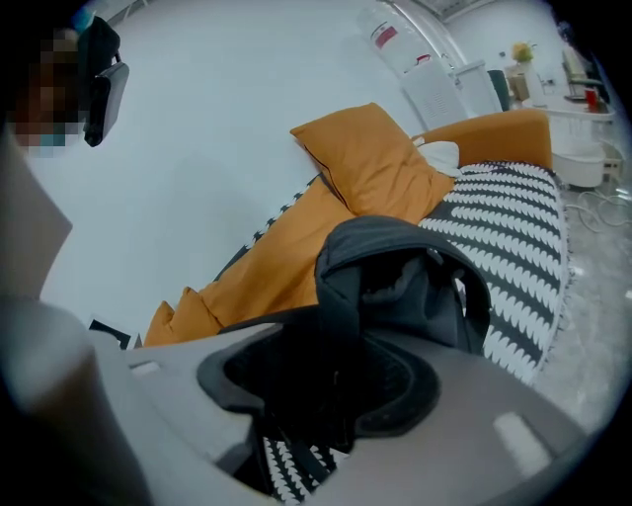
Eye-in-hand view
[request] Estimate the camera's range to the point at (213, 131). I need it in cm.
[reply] 40.2cm
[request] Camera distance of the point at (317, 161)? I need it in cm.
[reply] 48.3cm
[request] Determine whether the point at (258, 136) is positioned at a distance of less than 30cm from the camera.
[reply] nope
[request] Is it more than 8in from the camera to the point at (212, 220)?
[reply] yep
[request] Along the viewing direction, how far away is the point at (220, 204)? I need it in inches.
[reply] 18.8in
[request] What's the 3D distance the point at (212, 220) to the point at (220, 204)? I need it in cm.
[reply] 6.9cm
